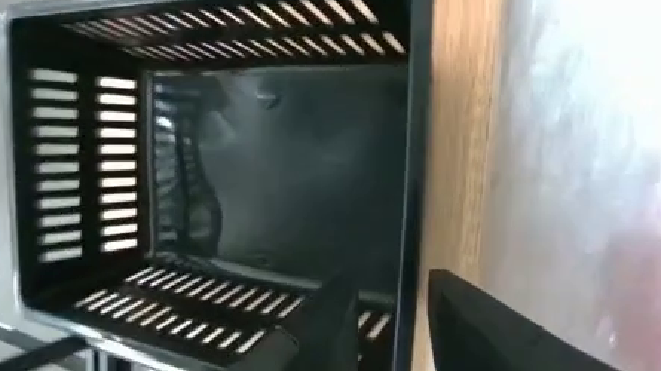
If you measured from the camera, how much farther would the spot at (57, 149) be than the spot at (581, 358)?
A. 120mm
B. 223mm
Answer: A
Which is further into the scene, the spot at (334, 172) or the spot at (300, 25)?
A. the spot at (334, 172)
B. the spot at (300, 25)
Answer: A
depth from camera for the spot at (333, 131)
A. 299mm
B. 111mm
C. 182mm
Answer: C
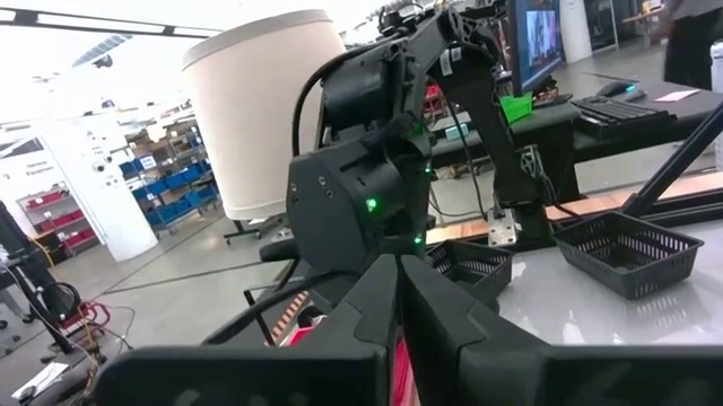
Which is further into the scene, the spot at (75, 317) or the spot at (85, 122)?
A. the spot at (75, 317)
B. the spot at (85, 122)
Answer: B
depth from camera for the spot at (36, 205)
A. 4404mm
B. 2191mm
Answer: A
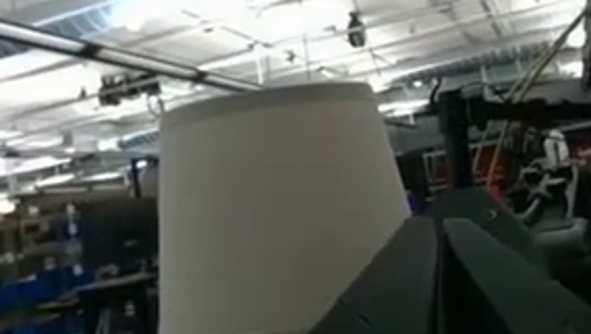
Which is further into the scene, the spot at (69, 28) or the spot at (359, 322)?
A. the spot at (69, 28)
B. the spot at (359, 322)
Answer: A
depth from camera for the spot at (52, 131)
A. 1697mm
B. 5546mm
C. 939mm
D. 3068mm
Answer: B
